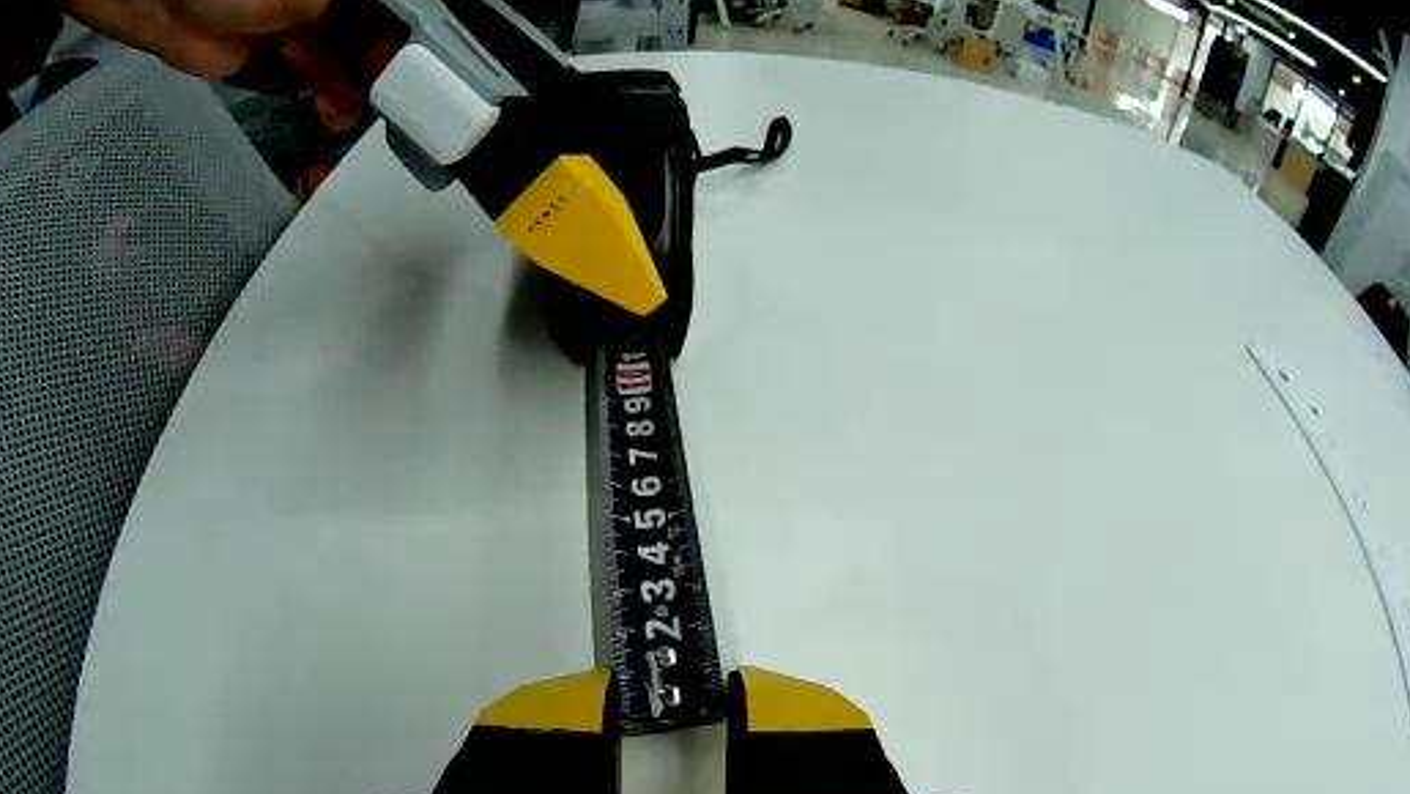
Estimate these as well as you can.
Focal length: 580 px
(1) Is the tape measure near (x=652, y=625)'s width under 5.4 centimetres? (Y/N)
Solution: Y
